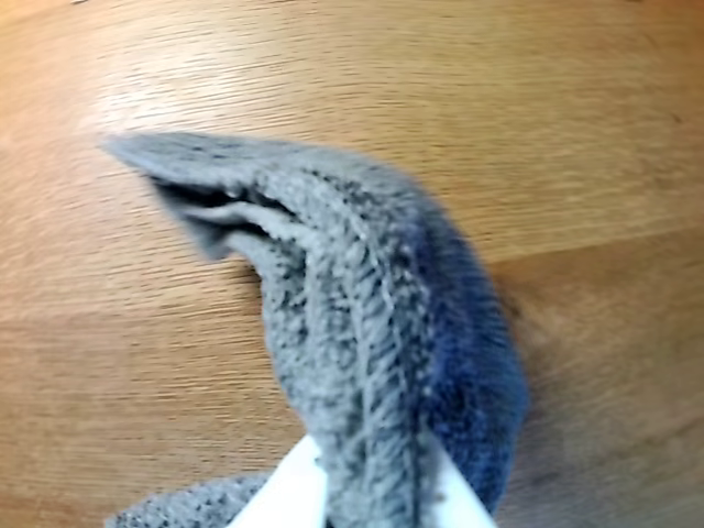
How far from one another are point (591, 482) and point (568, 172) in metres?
0.11

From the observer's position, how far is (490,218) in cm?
15.9

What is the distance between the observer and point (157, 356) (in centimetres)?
14.9

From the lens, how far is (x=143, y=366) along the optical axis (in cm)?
14.8

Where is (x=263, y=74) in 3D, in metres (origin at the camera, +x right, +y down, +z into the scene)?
(-0.028, -0.064, 0.173)

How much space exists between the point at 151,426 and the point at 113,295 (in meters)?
0.04

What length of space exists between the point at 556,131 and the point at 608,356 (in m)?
0.08

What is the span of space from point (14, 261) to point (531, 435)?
0.631ft

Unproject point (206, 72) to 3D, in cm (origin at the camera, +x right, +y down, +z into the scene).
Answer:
(-5.1, -6.6, 17.3)

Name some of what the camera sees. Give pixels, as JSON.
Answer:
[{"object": "towel", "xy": [363, 319]}]

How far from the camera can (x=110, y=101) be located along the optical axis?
17.1 cm

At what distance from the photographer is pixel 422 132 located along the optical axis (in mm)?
166

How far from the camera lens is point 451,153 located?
16.5 centimetres

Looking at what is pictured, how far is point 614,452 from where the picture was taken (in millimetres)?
139

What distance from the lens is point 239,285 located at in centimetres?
15.5
